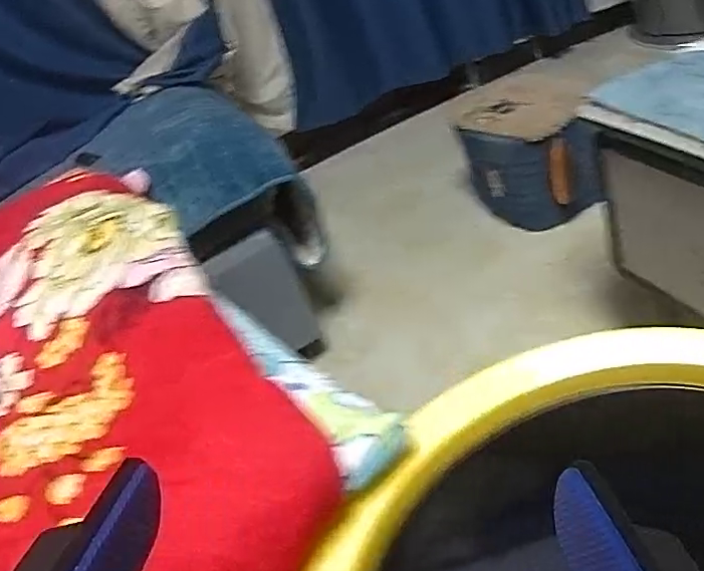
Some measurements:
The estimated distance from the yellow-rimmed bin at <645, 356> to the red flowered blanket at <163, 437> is 0.2 m.
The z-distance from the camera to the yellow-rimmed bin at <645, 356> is 0.3 m.
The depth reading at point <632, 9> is 2.1 m.
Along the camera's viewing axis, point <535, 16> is 2.0 m out.
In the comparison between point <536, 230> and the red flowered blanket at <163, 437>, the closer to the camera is the red flowered blanket at <163, 437>.
